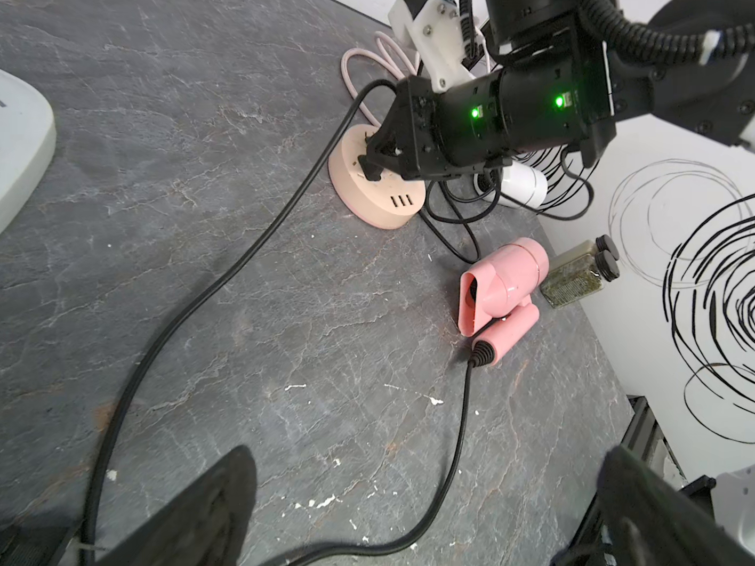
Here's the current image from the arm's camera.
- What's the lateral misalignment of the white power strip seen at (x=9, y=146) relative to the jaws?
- 21.7 cm left
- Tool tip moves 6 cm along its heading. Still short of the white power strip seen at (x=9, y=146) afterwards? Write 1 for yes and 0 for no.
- 1
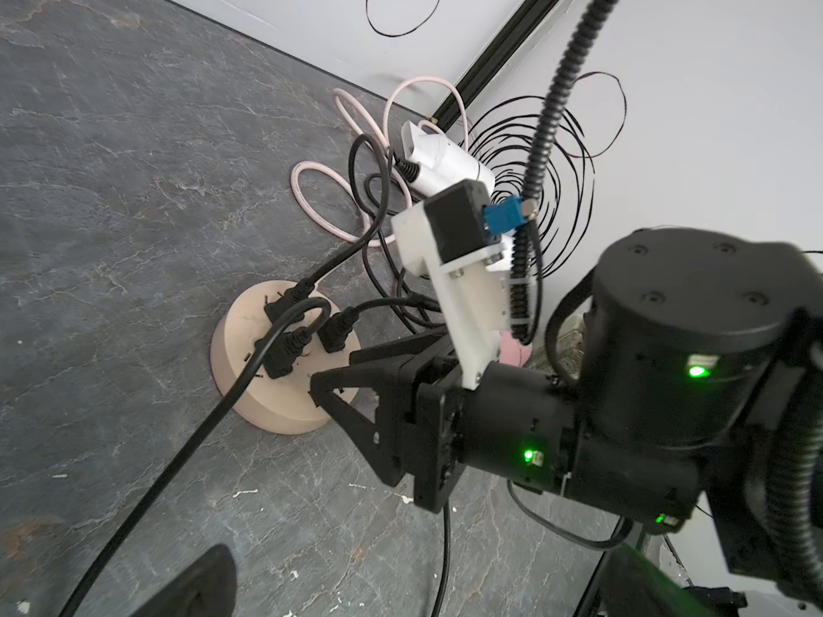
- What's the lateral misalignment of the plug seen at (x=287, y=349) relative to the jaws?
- 9.3 cm left
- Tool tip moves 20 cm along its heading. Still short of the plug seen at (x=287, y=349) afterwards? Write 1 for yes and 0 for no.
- 0
